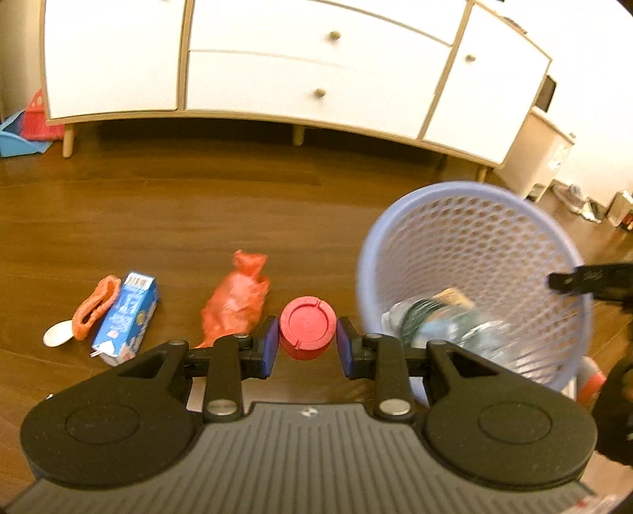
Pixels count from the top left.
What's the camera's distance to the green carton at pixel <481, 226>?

I can't tell, because I don't see any green carton.

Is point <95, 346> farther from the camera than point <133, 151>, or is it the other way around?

Point <133, 151>

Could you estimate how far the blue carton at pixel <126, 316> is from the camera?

295 millimeters

